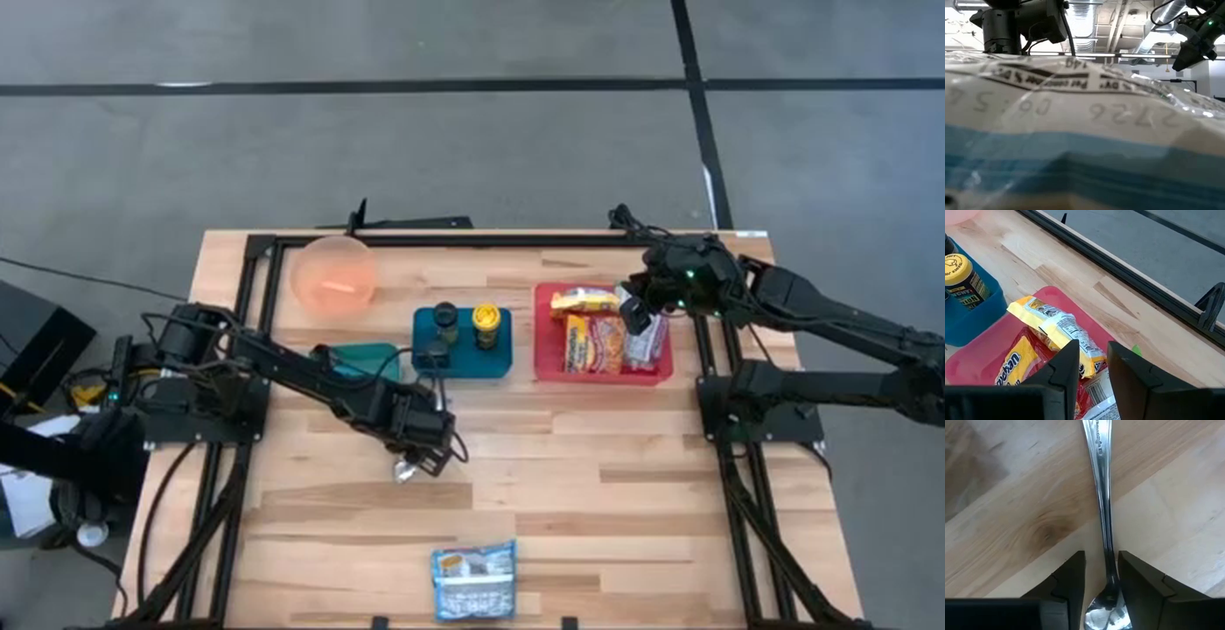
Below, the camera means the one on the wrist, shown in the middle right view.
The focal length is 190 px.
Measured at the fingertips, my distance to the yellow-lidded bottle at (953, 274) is 9.2 inches.
